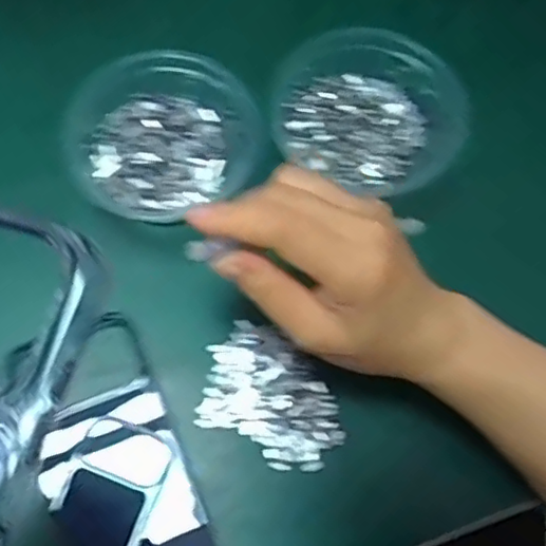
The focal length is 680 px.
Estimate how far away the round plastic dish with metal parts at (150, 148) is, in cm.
42.2
